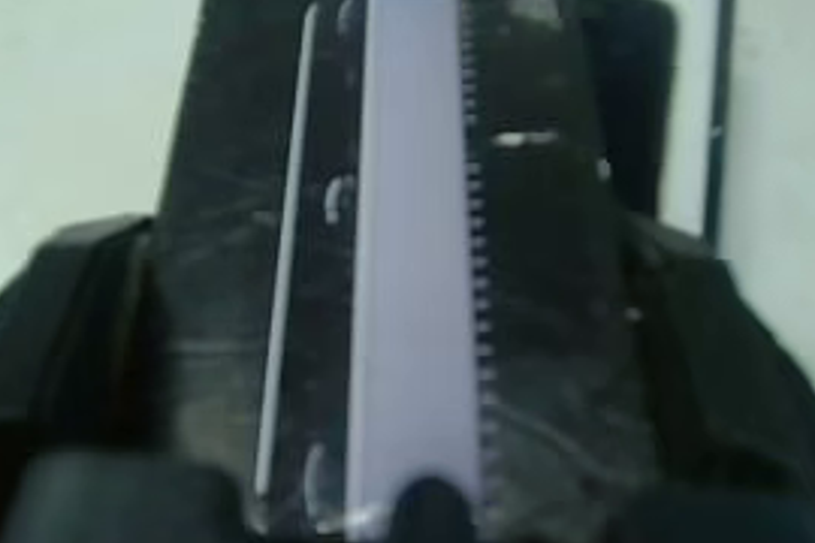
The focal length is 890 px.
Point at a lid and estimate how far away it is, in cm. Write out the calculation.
Position in the image: (390, 263)
Opposite edges: (151, 267), (621, 241)
Span in pixels = √((621 - 151)² + (267 - 241)²) = 471 px
Real span ≈ 5.1 cm
Depth = focal length · real span / span in pixels = 890 · 5.1 / 471 = 9.6 cm
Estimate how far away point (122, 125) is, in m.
0.200
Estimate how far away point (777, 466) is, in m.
0.073
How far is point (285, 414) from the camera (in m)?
0.085
